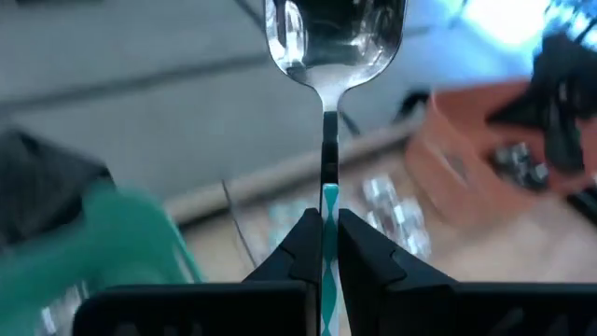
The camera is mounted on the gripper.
Q1. At what distance from the camera does the spot at pixel (x=482, y=24) appear, in cm? Answer in a sentence.
A1. Its depth is about 302 cm.

Q2. I want to know how far the spot at pixel (x=204, y=128) is from the camera. [cm] Tell me briefly.
A2. Depth: 151 cm.

Q3. Can you estimate how far the spot at pixel (x=406, y=84) is from the spot at pixel (x=482, y=24), in cm? Answer in a sentence.
A3. I get 165 cm.

Q4. From the spot at pixel (x=221, y=112), how far is the spot at pixel (x=381, y=81), in cm? Answer in a sentence.
A4. I get 114 cm.

Q5. Of the two, the spot at pixel (x=221, y=112) and the spot at pixel (x=406, y=84), which one is farther back? Tell me briefly.
A5. The spot at pixel (x=406, y=84).

Q6. Camera-to-spot at pixel (x=481, y=212) range, in cm? Answer in a sentence.
A6. It's about 37 cm away.

Q7. From where this photo was taken, how far away is the spot at pixel (x=523, y=151), in cm? Answer in a sentence.
A7. It's about 51 cm away.

